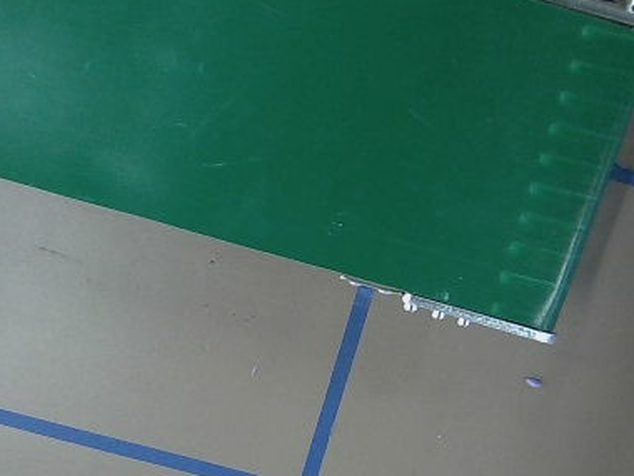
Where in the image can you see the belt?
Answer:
(145,69)
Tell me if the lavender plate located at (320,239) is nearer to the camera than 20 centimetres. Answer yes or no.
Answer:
no lavender plate in view
